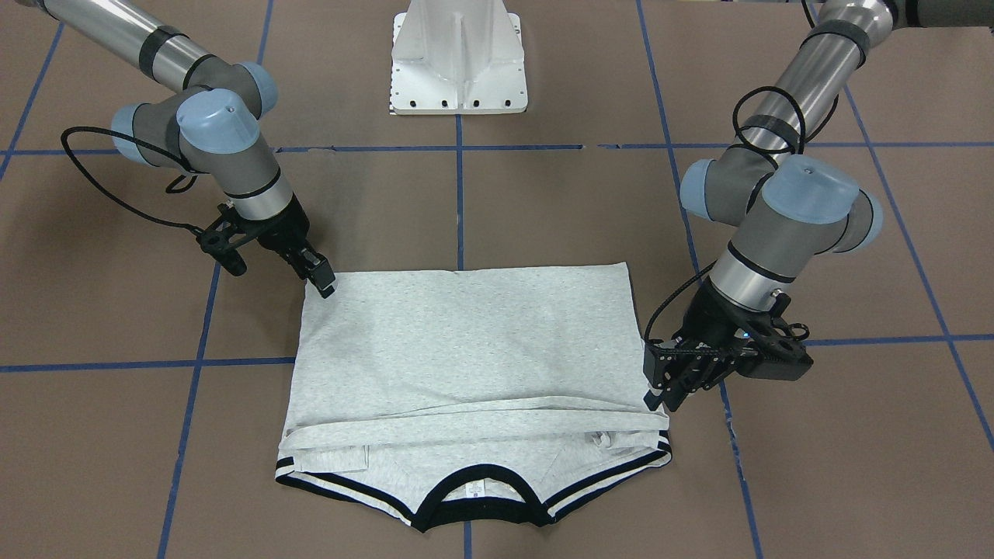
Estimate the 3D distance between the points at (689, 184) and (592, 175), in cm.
30.5
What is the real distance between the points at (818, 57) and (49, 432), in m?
1.166
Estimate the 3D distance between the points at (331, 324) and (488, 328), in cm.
24.2
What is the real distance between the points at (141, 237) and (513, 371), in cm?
65.2
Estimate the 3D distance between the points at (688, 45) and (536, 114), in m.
0.387
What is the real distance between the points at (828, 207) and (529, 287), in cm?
46.5
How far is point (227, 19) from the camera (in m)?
1.115
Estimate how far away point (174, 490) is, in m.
0.738
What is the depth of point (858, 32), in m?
0.694
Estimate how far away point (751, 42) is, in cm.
115.3
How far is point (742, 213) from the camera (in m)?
0.647
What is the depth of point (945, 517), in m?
0.765
